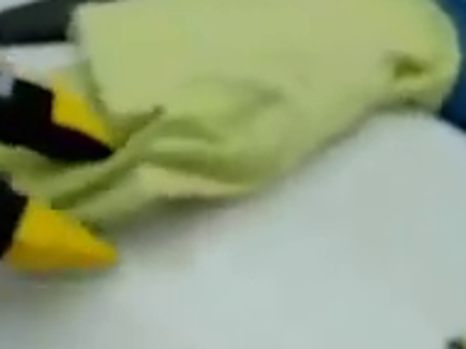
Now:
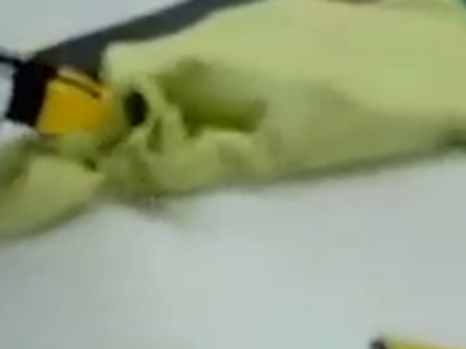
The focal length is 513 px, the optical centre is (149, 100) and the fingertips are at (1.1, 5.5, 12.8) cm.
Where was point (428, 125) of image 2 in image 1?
[377, 98]
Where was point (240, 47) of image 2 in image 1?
[200, 16]
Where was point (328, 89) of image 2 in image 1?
[283, 61]
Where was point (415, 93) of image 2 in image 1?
[365, 68]
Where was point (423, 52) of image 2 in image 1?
[373, 29]
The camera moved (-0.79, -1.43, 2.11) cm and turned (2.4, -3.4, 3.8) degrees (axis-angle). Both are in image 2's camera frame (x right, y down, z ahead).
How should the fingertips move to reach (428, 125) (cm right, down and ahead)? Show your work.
Match in image 1: (377, 98)
Lens distortion: too large to triangulate
Depth ≈ 20.5 cm
Right of the camera ≈ 12.4 cm
Down from the camera ≈ 1.1 cm
From the fingertips = (right, down, depth) − fingertips = (12.4, 1.1, 20.5) − (1.1, 5.5, 12.8) = (11.3, -4.4, 7.7) cm
Between the fingers? no
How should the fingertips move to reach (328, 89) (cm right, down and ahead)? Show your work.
Match in image 1: (283, 61)
Lens distortion: too large to triangulate
Depth ≈ 23.0 cm
Right of the camera ≈ 8.4 cm
Down from the camera ≈ -0.5 cm
From the fingertips = (right, down, depth) − fingertips = (8.4, -0.5, 23.0) − (1.1, 5.5, 12.8) = (7.3, -6.0, 10.2) cm
Between the fingers? no
